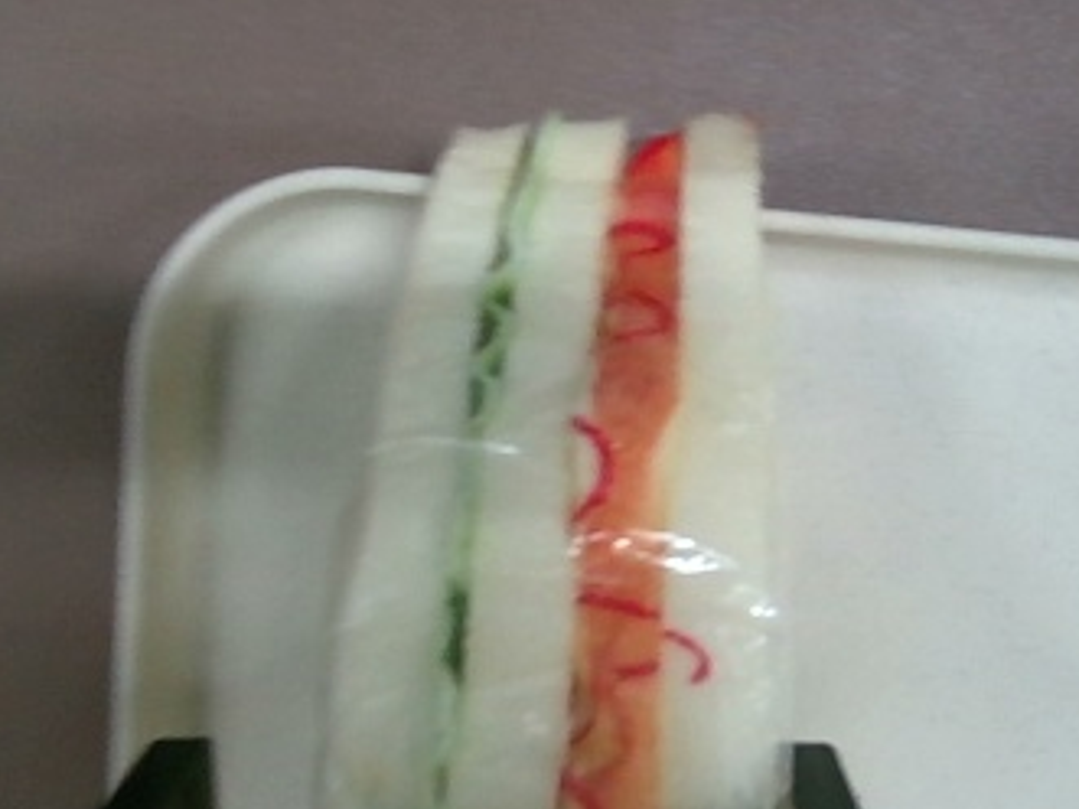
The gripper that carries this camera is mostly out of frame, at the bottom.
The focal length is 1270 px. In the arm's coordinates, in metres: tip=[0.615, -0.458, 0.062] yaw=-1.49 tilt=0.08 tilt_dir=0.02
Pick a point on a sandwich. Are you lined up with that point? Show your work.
Sandwich: pixel (559, 660)
Where the gripper would land: (502, 784)
Gap right in the image ≈ 0.008 m
Gap up in the image ≈ 0.023 m
Image right, in the arm's axes = (cos(yaw), sin(yaw)) = (cos(-1.49), sin(-1.49)) = (0.081, -0.997)
Image up, in the arm's axes = (-sin(yaw), cos(yaw)) = (0.997, 0.081)
Move = gap right × image right + gap up × image up = 0.008 × (0.081, -0.997) + 0.023 × (0.997, 0.081) = (0.024, -0.006) m
Goal = tip + move = (0.615, -0.458) + (0.024, -0.006) = (0.639, -0.464) m
Length of the move = √(0.024² + (-0.006)²) = 0.025 m
Lined up (within 0.02 m)? 0.025 ≥ 0.02, so no
